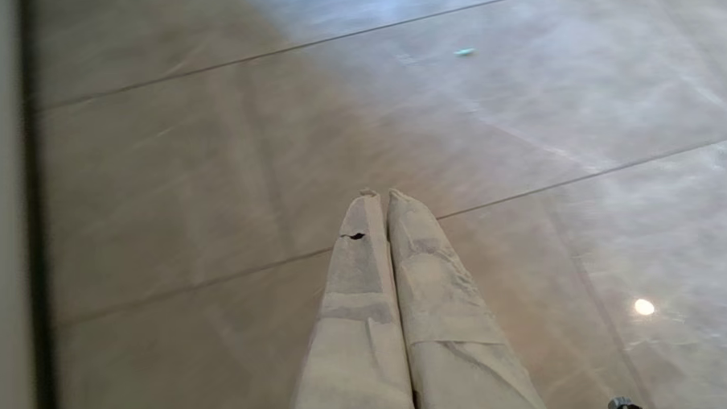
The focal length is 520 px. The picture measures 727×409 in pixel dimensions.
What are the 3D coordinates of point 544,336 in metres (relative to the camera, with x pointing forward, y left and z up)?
(0.742, -0.255, -0.188)

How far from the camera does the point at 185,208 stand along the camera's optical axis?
2.724ft

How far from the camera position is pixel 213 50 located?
99.4cm

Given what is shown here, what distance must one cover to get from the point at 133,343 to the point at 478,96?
69.6 cm

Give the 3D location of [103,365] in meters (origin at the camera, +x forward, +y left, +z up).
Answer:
(0.703, 0.365, -0.225)

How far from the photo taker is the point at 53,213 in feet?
2.69

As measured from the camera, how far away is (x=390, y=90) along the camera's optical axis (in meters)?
0.95

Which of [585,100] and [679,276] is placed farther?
[585,100]

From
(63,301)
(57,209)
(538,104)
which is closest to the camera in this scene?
(63,301)

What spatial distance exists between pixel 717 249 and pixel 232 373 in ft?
2.44

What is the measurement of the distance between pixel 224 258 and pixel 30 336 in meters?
0.28

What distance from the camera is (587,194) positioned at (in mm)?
855

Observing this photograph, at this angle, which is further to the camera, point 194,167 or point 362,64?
point 362,64

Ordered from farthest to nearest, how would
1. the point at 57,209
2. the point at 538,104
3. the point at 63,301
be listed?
the point at 538,104 > the point at 57,209 > the point at 63,301

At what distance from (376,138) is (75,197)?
0.51 metres

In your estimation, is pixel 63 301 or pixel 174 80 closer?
pixel 63 301

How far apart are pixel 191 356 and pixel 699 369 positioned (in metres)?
0.70

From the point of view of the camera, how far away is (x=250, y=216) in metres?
0.82

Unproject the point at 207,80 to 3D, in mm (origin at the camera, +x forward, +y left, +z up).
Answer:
(957, 286, 224)

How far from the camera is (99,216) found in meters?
0.82

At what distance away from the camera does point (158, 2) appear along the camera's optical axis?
3.461 feet

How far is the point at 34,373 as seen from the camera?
661mm

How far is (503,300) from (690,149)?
0.43 metres
